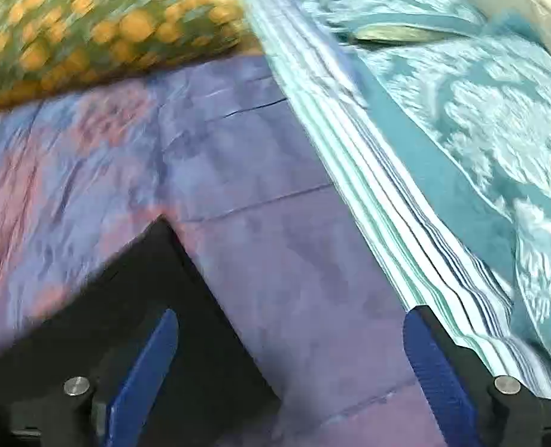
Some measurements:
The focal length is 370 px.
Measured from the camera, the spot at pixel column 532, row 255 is 29.5 cm away.
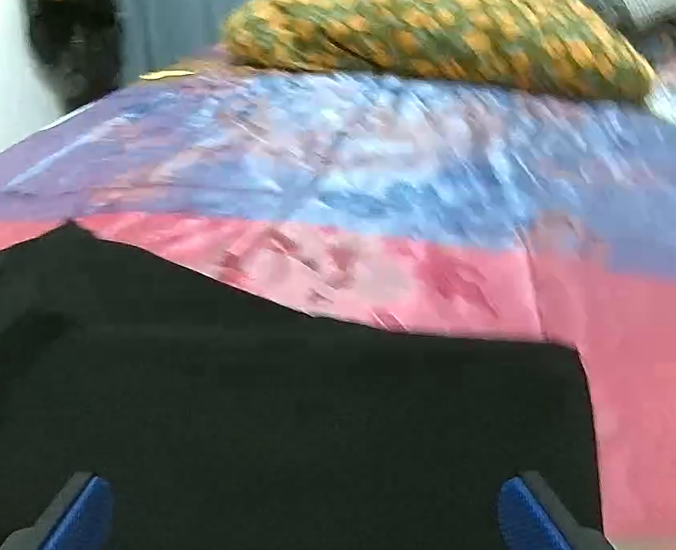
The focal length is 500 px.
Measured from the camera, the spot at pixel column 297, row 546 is 14.8 cm away.
